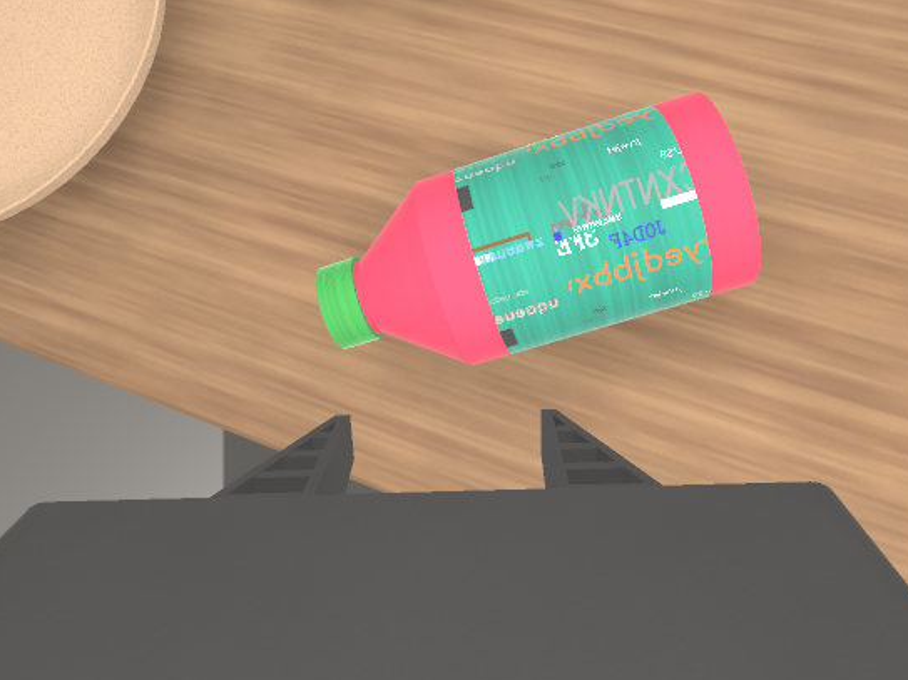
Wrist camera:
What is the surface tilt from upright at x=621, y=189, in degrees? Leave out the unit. 88
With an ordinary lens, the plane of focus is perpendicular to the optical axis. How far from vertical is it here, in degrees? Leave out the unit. 75
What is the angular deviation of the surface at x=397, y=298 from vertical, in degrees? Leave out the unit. 47
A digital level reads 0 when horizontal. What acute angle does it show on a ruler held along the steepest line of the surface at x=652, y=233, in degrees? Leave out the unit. 29
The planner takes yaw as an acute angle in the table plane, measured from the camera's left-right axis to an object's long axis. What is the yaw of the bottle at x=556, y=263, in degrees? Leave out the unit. 15
